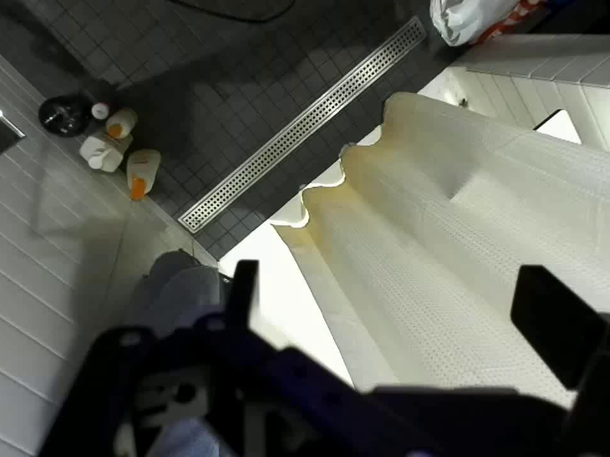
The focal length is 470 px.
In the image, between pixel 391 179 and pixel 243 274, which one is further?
pixel 391 179

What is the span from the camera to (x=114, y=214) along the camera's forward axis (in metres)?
1.137

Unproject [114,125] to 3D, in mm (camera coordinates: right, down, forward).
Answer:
(-511, -276, 1251)

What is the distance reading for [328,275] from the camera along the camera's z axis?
3.818 feet

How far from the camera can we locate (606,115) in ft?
2.811

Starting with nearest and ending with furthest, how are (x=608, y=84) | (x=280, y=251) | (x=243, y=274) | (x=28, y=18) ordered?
(x=243, y=274) < (x=608, y=84) < (x=28, y=18) < (x=280, y=251)

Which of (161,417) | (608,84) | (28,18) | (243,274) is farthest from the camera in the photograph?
(28,18)

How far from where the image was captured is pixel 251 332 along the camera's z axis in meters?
0.112

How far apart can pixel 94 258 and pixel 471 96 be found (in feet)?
3.497

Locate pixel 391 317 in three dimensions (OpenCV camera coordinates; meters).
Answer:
(0.159, 0.164, 0.863)

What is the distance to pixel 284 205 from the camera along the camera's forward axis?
1487 mm

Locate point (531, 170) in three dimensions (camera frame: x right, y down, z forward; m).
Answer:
(0.408, -0.105, 0.842)

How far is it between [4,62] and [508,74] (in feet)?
4.118

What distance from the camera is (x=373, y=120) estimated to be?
1.451m

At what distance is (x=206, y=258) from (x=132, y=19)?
2.277ft

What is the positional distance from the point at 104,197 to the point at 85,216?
161 mm

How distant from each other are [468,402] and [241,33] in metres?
1.341

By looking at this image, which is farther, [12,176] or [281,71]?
[281,71]

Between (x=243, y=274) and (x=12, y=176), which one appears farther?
(x=12, y=176)

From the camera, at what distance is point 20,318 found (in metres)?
0.644

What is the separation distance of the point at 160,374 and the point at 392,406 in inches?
2.10

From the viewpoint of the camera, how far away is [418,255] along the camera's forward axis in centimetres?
100.3

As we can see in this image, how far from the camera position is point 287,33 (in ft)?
4.291
